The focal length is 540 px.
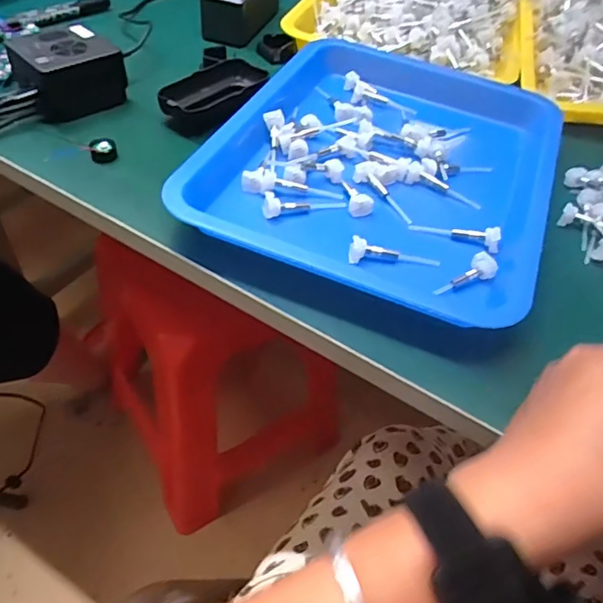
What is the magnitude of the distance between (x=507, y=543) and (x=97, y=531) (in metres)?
0.94

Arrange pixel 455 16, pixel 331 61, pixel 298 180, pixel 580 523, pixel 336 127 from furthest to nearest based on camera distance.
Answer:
pixel 455 16, pixel 331 61, pixel 336 127, pixel 298 180, pixel 580 523

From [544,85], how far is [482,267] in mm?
303

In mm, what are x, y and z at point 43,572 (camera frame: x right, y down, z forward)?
(-433, 455, 904)

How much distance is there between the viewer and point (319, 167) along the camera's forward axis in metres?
0.44

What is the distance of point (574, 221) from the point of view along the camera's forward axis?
0.44 metres

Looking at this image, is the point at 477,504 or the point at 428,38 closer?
the point at 477,504

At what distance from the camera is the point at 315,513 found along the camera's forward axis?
1.723ft

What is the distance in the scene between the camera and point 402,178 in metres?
0.46

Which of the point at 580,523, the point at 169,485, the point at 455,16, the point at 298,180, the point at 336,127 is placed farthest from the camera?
the point at 169,485

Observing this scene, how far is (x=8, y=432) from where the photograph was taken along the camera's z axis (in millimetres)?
953

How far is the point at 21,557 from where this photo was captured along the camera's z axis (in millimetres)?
913

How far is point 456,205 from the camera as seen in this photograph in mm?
455

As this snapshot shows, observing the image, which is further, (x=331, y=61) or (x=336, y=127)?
(x=331, y=61)

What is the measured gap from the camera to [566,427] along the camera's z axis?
0.22m

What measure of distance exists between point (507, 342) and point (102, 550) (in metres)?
0.88

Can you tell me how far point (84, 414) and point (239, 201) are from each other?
834 mm

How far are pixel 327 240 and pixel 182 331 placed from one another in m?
0.31

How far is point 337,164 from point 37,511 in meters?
0.86

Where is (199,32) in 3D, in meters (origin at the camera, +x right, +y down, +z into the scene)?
(-0.117, -0.310, 0.620)

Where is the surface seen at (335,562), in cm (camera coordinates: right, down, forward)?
(1.4, 10.4, 21.5)

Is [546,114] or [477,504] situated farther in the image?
[546,114]

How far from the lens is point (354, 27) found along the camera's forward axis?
2.000 feet
